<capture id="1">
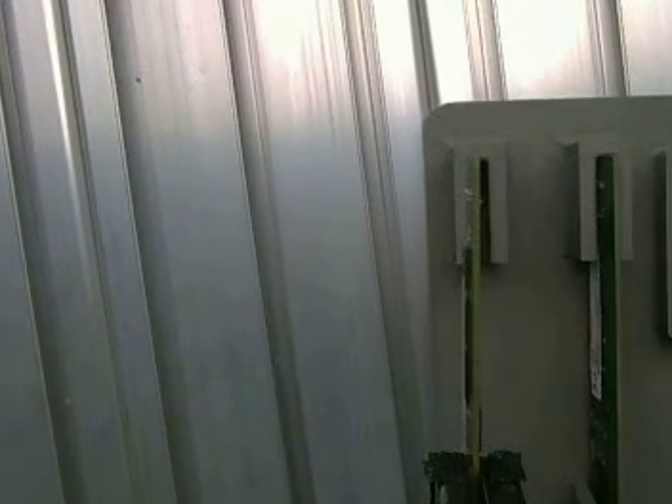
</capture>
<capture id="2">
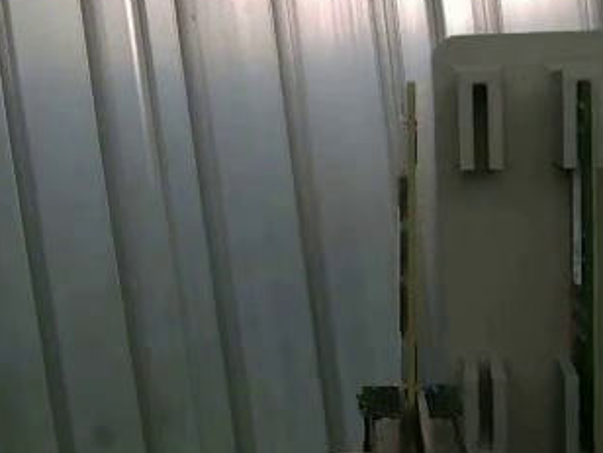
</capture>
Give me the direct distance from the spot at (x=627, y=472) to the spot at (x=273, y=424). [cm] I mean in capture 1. 12
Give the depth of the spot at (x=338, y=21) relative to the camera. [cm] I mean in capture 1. 25
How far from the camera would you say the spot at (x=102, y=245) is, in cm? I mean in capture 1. 27
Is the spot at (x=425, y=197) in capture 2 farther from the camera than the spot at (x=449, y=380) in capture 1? Yes.
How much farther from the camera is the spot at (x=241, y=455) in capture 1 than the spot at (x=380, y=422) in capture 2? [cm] 12
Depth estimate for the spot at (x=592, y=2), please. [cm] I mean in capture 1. 24
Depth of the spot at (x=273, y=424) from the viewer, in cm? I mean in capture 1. 26
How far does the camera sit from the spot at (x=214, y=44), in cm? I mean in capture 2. 31
